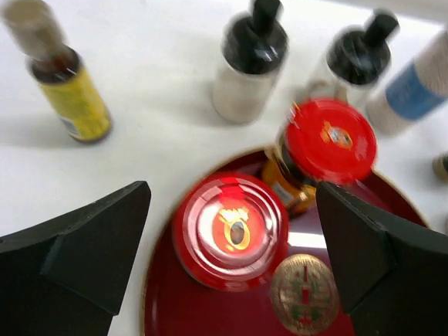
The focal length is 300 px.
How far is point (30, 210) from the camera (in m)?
0.279
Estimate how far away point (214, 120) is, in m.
0.351
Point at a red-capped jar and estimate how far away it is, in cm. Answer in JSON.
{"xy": [230, 223], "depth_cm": 16.9}
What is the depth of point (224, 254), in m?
0.162
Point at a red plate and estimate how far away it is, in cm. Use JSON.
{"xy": [180, 307], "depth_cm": 26.7}
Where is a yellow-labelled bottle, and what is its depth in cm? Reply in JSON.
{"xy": [55, 65], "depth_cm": 21.3}
